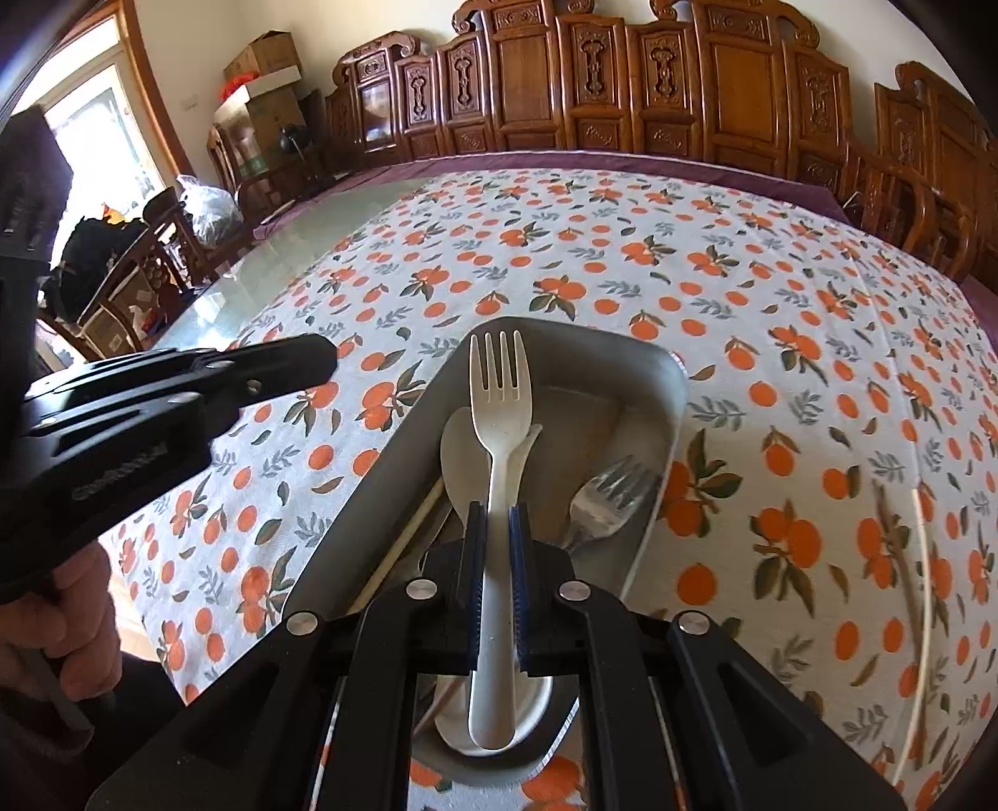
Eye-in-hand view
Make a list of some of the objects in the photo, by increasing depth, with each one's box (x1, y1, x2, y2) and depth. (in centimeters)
- silver metal fork: [563, 455, 657, 551], 17.5 cm
- wooden chopstick: [347, 477, 443, 614], 18.1 cm
- gray plastic tray: [284, 318, 687, 785], 22.8 cm
- clear plastic bag: [178, 175, 243, 249], 120.5 cm
- carved wooden chair: [235, 161, 309, 227], 123.6 cm

